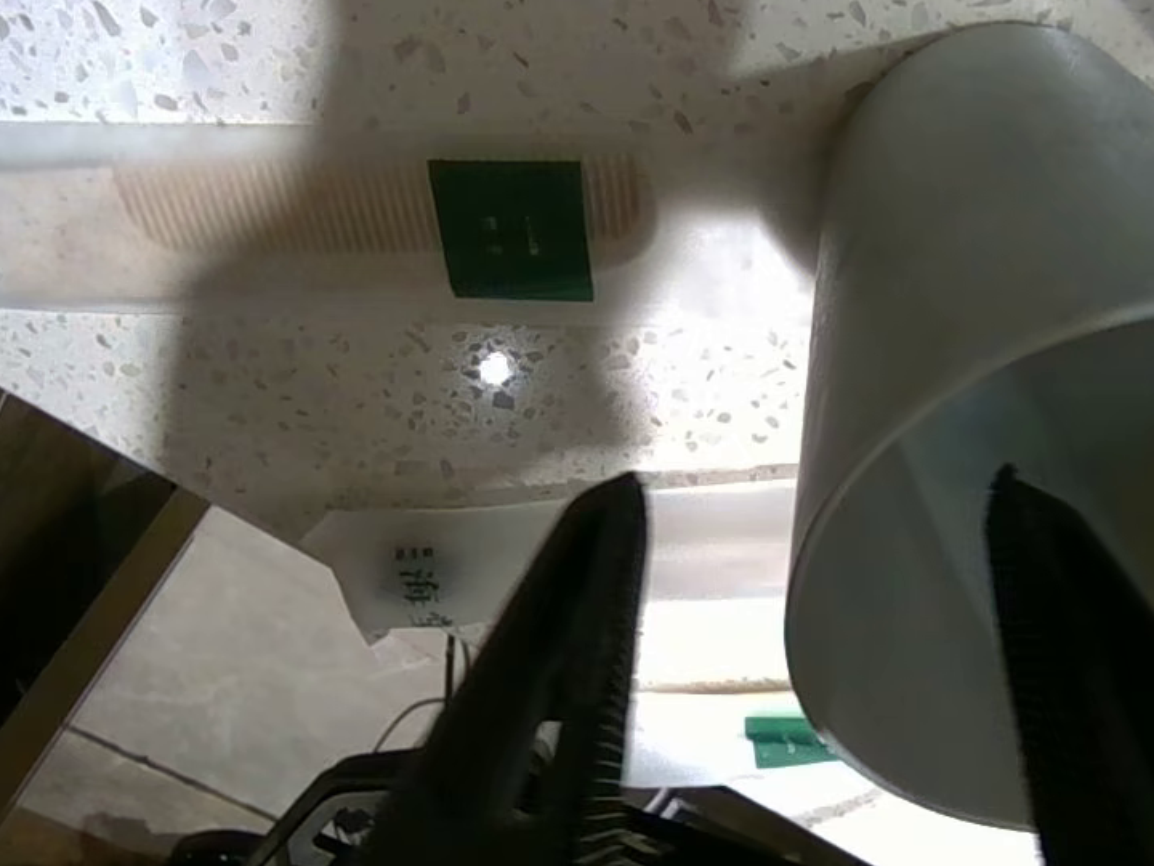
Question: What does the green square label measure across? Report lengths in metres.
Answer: 0.028

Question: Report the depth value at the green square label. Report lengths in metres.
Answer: 0.198

